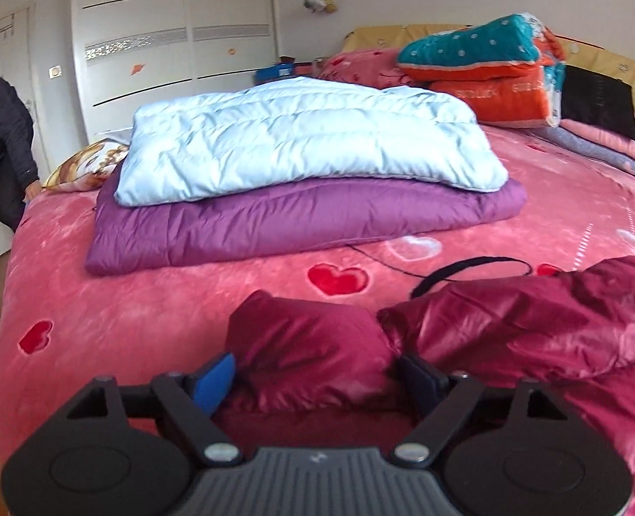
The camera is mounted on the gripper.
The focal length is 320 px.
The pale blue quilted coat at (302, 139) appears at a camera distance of 27.1 cm.
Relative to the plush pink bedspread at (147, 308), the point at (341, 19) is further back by 152.5 cm.
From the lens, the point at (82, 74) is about 130.8 cm away.
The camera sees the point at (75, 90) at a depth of 139.4 cm.
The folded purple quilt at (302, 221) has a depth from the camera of 27.9 cm.
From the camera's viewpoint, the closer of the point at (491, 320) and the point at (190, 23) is the point at (491, 320).
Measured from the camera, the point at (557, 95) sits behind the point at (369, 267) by 57.6 cm.
